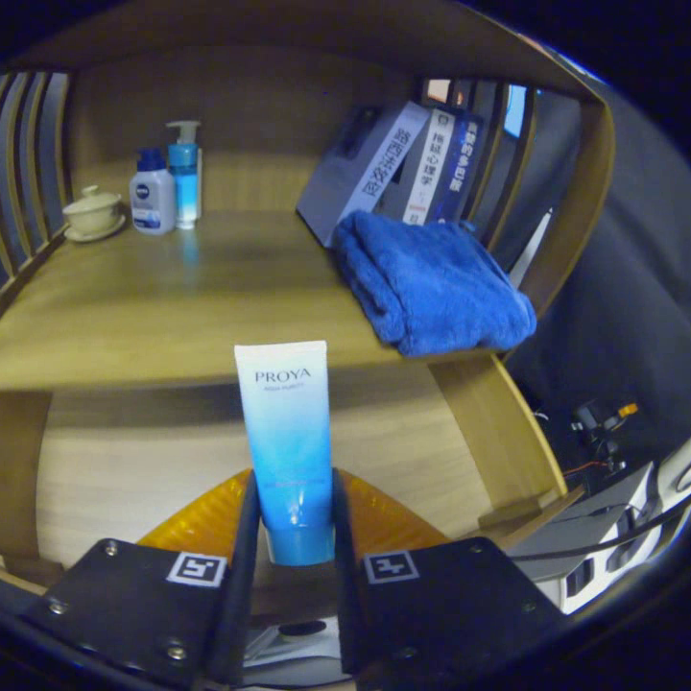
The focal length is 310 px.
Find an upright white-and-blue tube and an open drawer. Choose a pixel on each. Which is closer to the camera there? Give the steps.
Upright white-and-blue tube: at (285, 437), depth ≈ 11.7 cm
Open drawer: at (127, 462), depth ≈ 26.2 cm
Depths: 11.7 < 26.2
Closer to the camera: upright white-and-blue tube
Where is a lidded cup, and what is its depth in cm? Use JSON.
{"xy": [93, 211], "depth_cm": 28.7}
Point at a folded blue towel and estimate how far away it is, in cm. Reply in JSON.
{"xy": [430, 283], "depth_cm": 22.4}
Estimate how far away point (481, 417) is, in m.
0.303
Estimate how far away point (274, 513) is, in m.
0.115
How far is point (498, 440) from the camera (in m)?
0.275
